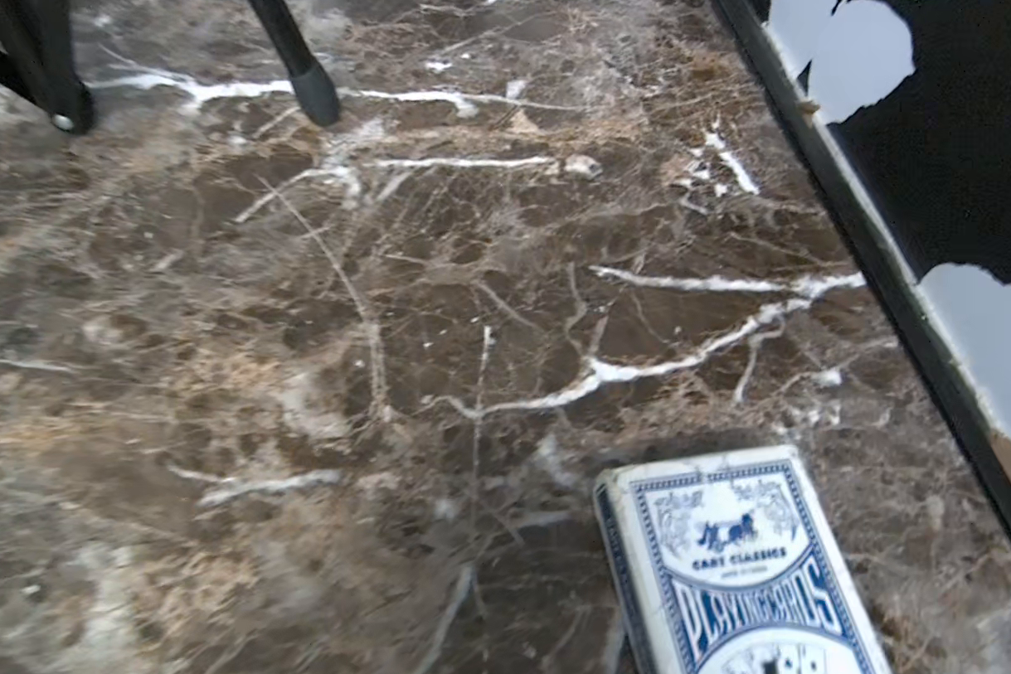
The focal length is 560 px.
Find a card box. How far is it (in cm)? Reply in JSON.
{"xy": [759, 622], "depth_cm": 16.9}
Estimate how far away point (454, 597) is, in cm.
18.8
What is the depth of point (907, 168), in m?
0.299
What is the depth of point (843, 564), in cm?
17.7
